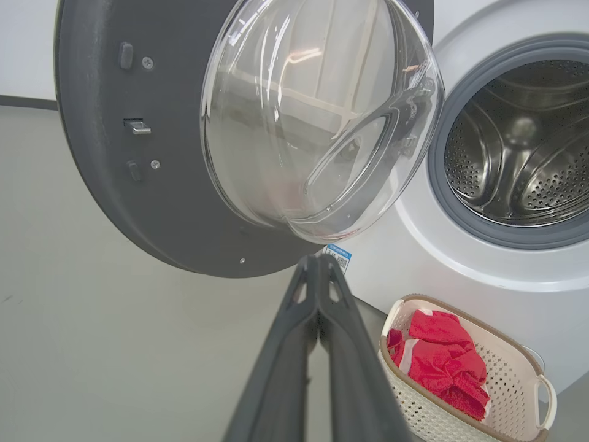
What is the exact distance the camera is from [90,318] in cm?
59.8

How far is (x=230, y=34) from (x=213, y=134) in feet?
0.269

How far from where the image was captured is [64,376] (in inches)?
19.88

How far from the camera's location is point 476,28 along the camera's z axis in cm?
41.3

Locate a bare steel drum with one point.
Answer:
[539,142]

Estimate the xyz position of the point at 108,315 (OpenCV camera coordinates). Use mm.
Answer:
(-364, 185, 610)

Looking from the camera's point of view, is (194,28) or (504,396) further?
(504,396)

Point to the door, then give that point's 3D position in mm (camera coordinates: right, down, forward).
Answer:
(244, 129), at (-45, -83, 274)

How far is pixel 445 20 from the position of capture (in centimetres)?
41.4

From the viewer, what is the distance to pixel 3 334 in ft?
1.772

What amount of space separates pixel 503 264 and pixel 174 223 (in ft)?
1.841

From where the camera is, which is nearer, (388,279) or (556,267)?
(556,267)

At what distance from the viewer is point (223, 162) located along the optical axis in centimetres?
29.2

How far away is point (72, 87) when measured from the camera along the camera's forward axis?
0.649 feet

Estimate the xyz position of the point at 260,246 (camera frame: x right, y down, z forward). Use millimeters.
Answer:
(-44, 34, 404)

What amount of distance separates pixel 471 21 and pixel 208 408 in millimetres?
732

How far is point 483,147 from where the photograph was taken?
1.699ft

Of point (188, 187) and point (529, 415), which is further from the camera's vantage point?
point (529, 415)

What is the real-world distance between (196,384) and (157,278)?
27.1cm
